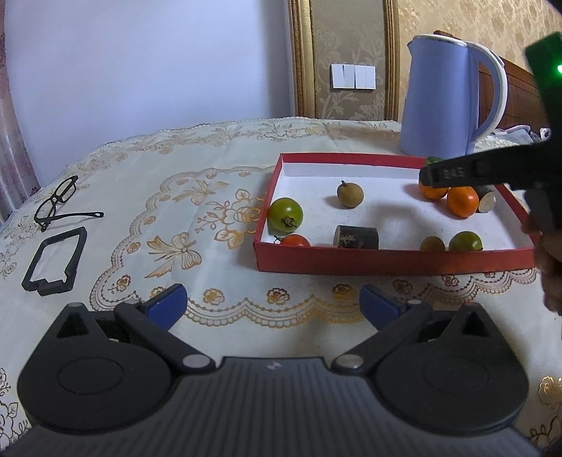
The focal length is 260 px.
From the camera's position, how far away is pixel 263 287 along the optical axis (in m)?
0.21

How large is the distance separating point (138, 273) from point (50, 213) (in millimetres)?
297

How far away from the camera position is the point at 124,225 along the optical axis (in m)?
0.30

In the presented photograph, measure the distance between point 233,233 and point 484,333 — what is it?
0.24 metres

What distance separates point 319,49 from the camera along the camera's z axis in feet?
2.39

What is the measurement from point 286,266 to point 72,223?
1.105 ft

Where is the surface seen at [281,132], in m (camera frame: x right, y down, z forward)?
(0.016, -0.190, 0.533)

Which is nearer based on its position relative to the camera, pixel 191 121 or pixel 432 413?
pixel 432 413

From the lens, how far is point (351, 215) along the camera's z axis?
279 mm

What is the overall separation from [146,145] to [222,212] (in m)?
0.40

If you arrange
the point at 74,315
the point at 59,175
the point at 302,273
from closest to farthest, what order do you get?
the point at 74,315 < the point at 302,273 < the point at 59,175

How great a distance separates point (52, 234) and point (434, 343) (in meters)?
0.45

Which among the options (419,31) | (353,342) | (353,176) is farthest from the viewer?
(419,31)

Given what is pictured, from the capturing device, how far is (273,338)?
0.563 feet

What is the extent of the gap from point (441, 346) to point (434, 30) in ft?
4.11

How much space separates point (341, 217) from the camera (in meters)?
0.28

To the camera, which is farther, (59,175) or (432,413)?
(59,175)

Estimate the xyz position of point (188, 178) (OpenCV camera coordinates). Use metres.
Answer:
(-0.134, -0.068, 0.390)

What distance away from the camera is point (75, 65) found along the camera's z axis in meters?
0.66

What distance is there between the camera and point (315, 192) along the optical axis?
0.32 metres

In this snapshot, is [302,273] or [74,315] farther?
[302,273]

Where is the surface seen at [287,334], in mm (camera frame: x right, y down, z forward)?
(9, 79, 173)

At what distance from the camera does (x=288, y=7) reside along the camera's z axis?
0.64 meters
